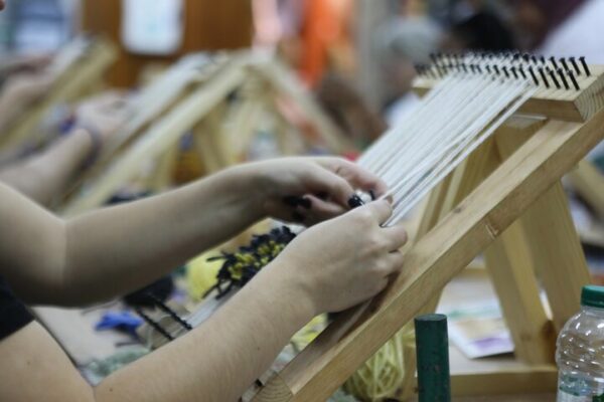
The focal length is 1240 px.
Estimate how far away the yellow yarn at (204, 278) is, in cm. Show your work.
Edges: (219, 253), (187, 289)
True span ≈ 6.0 cm
Span in the image = √((219 - 187)² + (289 - 253)²) = 48 px
Distance from the camera = focal length · true span / span in the image = 1240 · 6.0 / 48 = 155.0 cm
